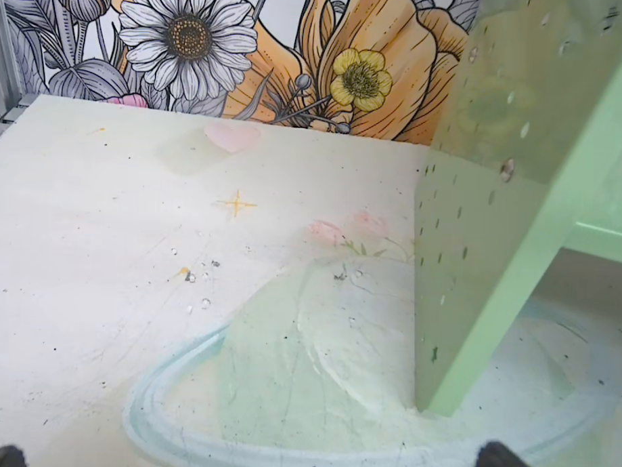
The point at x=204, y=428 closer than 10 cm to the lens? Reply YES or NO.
NO

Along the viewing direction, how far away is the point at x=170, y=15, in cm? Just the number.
40.0

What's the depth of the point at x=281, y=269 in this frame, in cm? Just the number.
29.8

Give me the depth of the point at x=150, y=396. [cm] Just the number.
21.8

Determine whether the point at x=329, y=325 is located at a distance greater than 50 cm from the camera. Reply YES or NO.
NO

